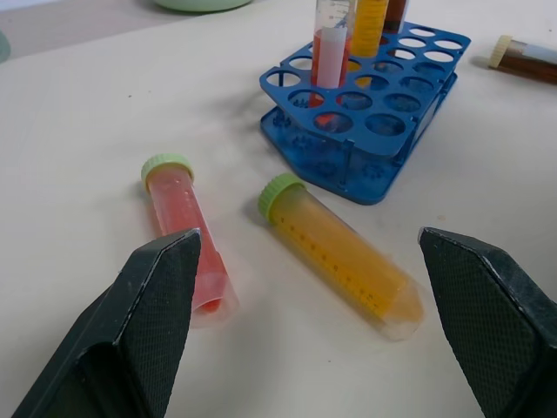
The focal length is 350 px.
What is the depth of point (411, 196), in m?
0.246
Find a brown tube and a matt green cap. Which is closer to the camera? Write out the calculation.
Brown tube: pixel (515, 57), depth ≈ 36.8 cm
Matt green cap: pixel (287, 180), depth ≈ 20.9 cm
Comparison: 20.9 < 36.8
Answer: matt green cap
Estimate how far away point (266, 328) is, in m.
0.174
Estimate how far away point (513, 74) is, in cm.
37.7
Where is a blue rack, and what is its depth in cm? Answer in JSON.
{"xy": [349, 144], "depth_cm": 21.7}
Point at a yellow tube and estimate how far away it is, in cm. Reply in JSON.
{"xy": [384, 293], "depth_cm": 16.9}
